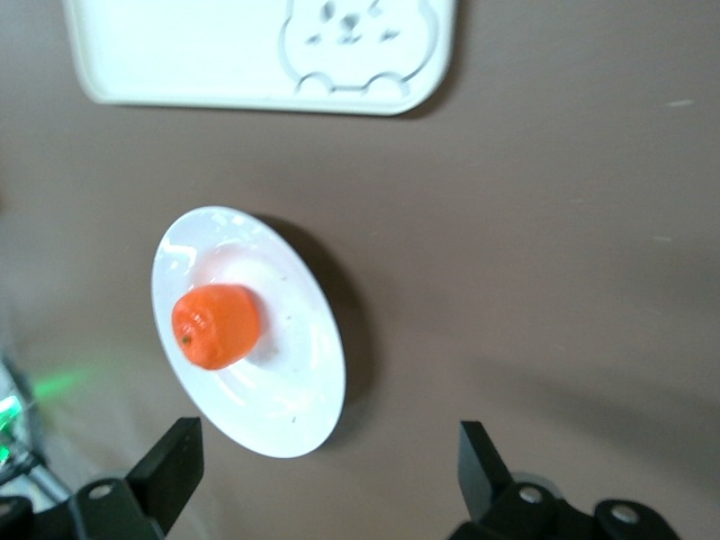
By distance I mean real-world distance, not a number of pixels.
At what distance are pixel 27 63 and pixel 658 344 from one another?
658mm

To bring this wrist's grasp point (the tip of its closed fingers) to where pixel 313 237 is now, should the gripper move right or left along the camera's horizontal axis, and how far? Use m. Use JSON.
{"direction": "left", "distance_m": 0.028}

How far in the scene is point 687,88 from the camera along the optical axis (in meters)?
0.197

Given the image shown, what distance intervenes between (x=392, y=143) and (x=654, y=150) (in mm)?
144

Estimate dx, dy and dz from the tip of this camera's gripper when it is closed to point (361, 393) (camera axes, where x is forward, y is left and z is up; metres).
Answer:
(0.191, -0.010, -0.039)

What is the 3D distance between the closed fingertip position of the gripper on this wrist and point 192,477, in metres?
0.051

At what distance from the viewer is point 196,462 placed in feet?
0.477

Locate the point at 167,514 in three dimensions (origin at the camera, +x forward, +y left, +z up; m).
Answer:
(0.122, 0.056, -0.069)

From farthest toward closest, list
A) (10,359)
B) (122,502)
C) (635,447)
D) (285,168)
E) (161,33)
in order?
1. (10,359)
2. (161,33)
3. (285,168)
4. (635,447)
5. (122,502)

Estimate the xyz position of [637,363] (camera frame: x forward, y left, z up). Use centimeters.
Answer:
(23.9, -15.2, -5.1)

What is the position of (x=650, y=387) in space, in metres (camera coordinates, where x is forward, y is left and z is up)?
(0.238, -0.159, -0.064)

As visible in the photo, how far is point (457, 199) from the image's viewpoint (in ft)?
0.881

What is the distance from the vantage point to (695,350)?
0.222 metres

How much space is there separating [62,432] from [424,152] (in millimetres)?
840

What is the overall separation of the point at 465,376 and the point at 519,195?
128 mm

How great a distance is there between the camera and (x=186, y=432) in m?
0.136

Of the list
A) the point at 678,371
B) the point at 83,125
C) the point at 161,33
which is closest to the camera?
the point at 678,371

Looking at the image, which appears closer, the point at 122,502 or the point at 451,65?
the point at 122,502

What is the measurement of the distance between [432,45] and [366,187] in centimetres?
9.6

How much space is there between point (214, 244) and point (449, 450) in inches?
9.96

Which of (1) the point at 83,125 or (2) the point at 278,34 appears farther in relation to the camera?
(1) the point at 83,125

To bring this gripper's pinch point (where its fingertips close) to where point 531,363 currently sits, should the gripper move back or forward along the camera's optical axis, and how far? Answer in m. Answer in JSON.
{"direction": "forward", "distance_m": 0.108}

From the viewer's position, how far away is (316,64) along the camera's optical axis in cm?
29.1

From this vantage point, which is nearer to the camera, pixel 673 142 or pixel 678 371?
pixel 673 142

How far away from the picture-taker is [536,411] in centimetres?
27.8

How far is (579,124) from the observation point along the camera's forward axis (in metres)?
0.223

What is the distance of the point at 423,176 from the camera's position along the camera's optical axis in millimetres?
276
